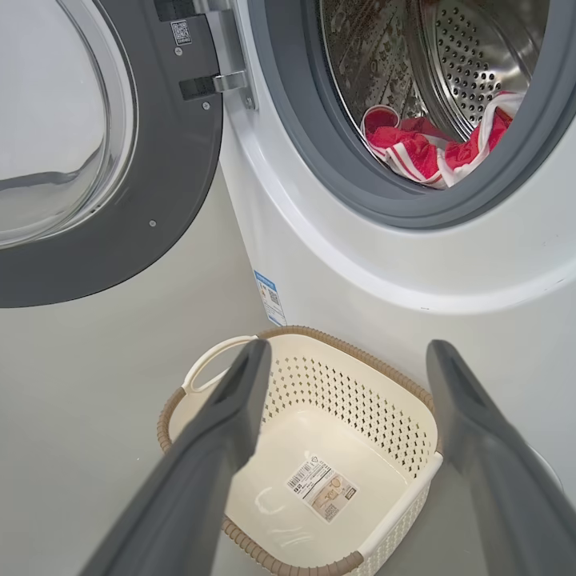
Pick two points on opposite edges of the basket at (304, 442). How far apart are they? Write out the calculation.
True size ≈ 22.4 cm
Endpoints: (234, 542), (366, 354)
Size in the image = √((366 - 234)² + (542 - 354)²) = 230 px
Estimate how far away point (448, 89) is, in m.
0.538
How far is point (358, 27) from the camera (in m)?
0.484
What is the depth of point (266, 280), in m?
0.618
